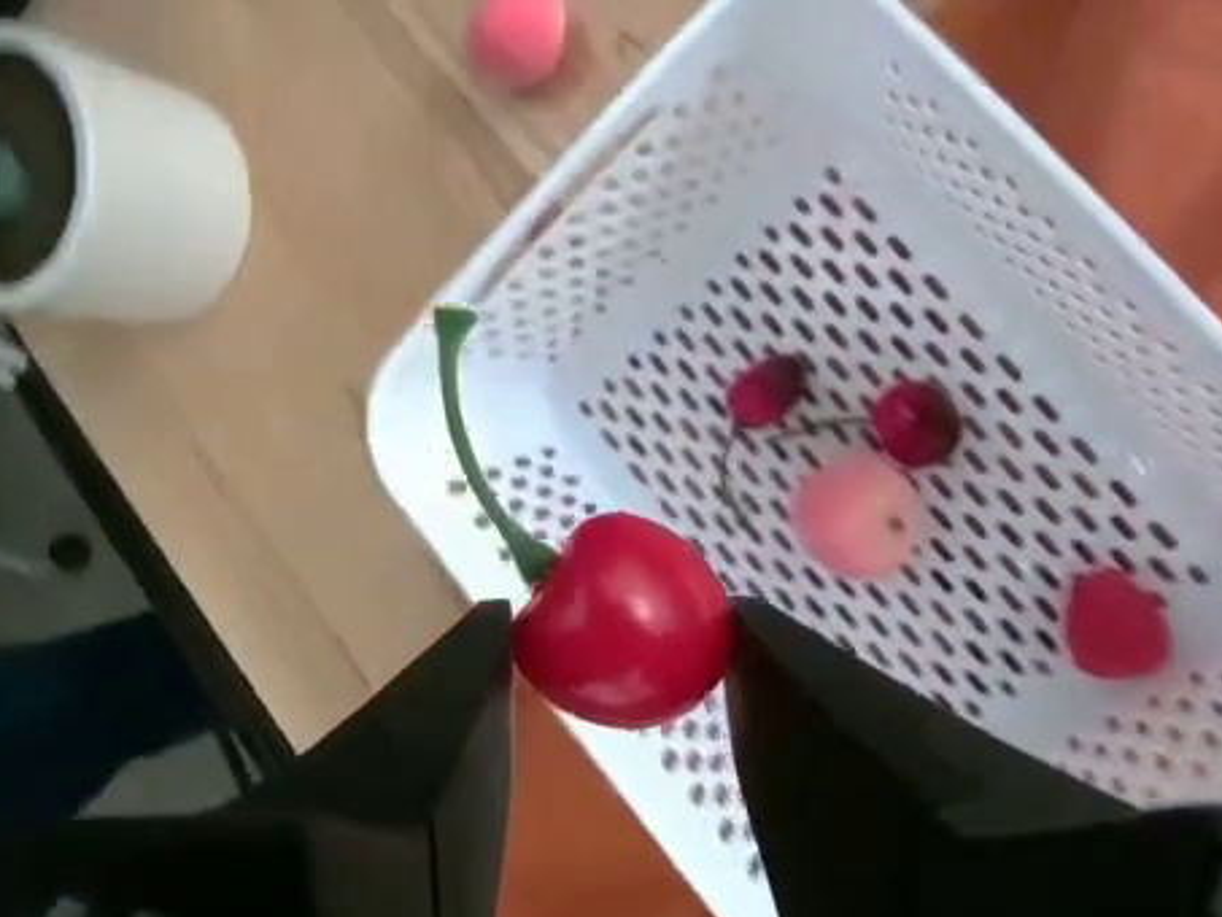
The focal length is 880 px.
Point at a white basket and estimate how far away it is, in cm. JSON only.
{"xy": [805, 200], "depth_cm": 24.9}
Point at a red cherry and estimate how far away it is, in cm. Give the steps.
Pixel: (1115, 616)
Edges: (1116, 570), (1116, 678)
Apparent size = 678 - 570 = 108 px
Real size ≈ 2.7 cm
Distance from the camera = focal length · real size / apparent size = 880 · 2.7 / 108 = 22.0 cm
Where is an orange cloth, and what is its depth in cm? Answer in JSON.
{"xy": [1212, 103], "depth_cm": 19.7}
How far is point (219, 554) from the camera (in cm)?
36.7
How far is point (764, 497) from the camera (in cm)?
26.4
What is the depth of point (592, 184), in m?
0.199
